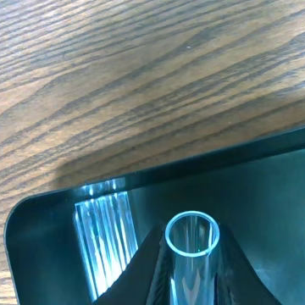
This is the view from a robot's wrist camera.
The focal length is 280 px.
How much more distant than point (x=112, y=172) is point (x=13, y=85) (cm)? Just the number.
3.3
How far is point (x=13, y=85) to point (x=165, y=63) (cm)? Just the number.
11.4
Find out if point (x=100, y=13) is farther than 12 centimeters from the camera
yes
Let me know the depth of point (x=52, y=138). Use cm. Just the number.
20.0
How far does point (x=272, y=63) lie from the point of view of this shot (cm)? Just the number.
14.7
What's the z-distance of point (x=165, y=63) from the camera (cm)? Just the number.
17.1
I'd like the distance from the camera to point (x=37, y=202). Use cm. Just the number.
15.5
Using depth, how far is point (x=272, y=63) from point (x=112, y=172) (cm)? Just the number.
11.6
